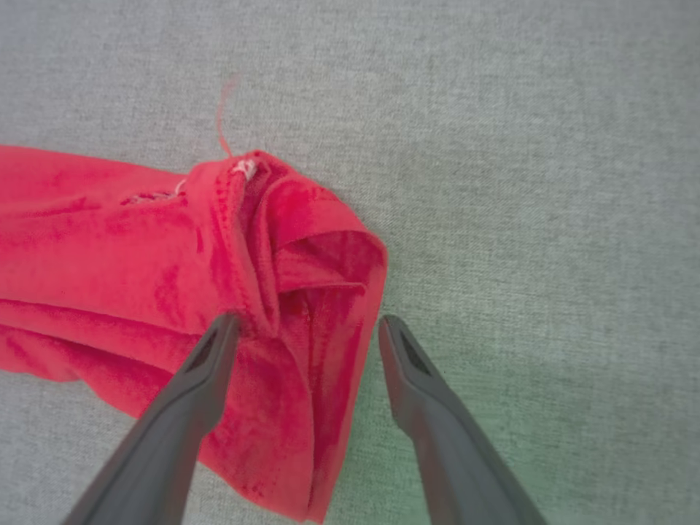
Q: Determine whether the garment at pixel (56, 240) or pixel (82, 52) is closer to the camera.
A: The nearer one is the garment at pixel (56, 240).
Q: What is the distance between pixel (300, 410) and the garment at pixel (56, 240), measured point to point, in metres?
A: Estimated: 0.119 m.
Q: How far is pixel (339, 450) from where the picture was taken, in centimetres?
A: About 11.9 cm.
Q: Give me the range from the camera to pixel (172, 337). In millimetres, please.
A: 126 mm, roughly.
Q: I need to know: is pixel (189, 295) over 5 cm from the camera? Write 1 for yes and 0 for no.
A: 1
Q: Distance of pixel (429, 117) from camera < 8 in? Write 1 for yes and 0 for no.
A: 1
